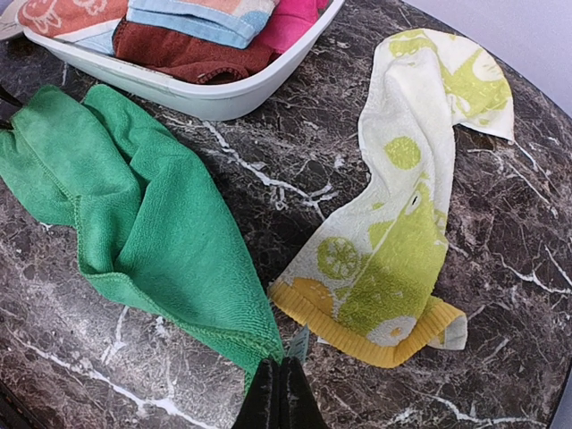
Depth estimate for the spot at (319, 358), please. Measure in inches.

9.1 inches.

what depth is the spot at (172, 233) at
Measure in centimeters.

22.3 centimeters.

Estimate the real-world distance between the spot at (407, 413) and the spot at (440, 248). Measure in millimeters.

153 millimeters.

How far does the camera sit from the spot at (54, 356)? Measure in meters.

0.214 meters.

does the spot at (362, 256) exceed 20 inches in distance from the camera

No.

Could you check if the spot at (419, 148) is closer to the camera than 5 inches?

No.

